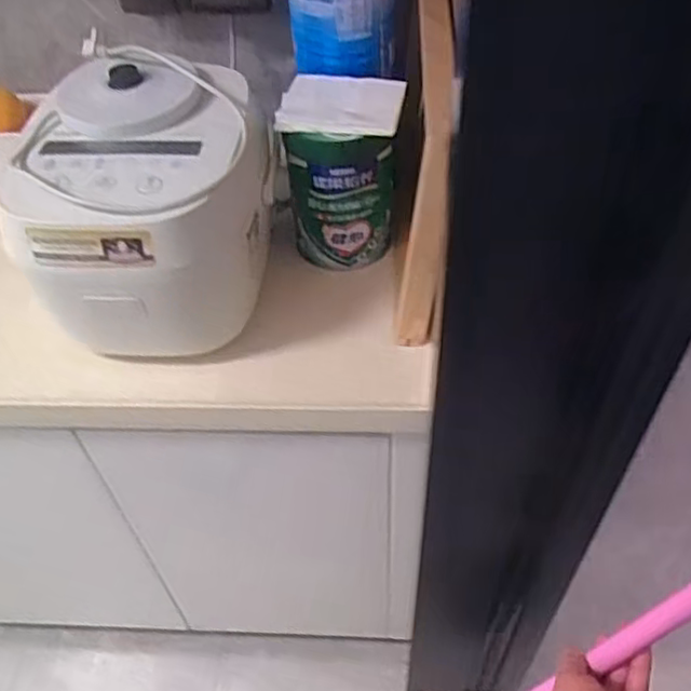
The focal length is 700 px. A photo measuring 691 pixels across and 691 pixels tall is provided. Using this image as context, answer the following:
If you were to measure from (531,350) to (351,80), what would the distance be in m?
0.390

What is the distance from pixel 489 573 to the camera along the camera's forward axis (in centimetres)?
130.5

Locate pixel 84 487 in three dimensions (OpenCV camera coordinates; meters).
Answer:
(-0.411, 0.224, 1.105)

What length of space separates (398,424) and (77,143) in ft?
1.469

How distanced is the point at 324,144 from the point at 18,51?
1.860ft

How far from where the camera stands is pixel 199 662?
138.1cm

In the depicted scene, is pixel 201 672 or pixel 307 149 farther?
pixel 201 672

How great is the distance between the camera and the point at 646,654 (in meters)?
0.581

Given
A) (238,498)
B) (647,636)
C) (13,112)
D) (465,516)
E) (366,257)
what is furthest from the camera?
(465,516)

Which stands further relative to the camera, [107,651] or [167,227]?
[107,651]

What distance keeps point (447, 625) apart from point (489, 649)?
90 millimetres

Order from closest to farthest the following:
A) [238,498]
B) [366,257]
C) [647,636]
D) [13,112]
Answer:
1. [647,636]
2. [366,257]
3. [13,112]
4. [238,498]

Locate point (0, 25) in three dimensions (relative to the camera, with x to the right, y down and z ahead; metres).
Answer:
(-0.491, -0.455, 1.014)

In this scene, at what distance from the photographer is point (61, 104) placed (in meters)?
0.758

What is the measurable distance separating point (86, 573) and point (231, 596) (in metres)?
0.260

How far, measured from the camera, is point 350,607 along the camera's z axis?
129.2 cm

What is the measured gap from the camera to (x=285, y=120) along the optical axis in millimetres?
779

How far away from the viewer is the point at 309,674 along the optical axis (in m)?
1.338

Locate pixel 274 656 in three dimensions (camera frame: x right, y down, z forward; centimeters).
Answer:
(-13.8, 60.8, 136.1)

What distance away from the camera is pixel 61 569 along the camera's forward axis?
3.980 feet

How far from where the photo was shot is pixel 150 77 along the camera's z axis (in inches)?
30.83

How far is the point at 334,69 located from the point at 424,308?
1.008ft

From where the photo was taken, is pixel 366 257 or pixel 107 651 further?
pixel 107 651
